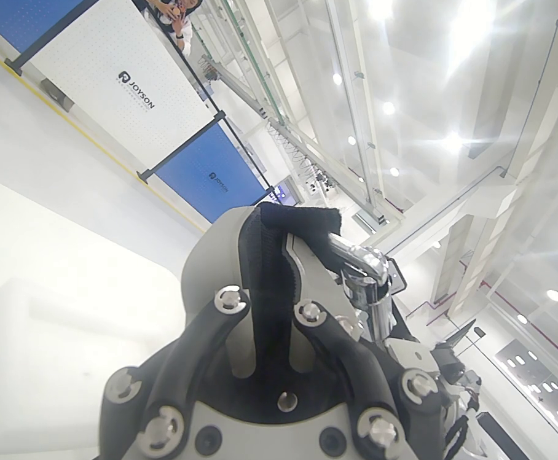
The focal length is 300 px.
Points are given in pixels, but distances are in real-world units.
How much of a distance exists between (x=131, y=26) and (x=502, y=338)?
8382mm

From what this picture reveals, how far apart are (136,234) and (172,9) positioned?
188.8cm

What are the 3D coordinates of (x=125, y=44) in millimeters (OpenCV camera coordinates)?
(-1276, -1539, 2373)

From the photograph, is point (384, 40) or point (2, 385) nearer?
point (2, 385)

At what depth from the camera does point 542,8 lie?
2.510 meters

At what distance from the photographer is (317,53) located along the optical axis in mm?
5276

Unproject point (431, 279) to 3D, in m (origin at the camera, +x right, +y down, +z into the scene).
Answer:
(3.529, 1.150, 6.774)

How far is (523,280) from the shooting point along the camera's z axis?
5.317 metres

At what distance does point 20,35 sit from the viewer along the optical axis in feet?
6.855

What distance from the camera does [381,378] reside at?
0.073 meters

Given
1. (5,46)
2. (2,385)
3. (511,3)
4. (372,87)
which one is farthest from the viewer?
(372,87)

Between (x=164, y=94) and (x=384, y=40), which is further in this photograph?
(x=384, y=40)

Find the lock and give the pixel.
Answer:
(367, 282)

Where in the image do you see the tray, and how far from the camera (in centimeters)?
(45, 357), 30.3 centimeters

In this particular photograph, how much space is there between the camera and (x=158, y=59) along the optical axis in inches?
99.61

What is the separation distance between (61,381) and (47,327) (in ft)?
0.212

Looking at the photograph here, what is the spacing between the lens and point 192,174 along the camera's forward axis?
3.264 metres

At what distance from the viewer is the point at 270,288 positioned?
127mm

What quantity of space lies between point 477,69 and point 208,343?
438.0cm
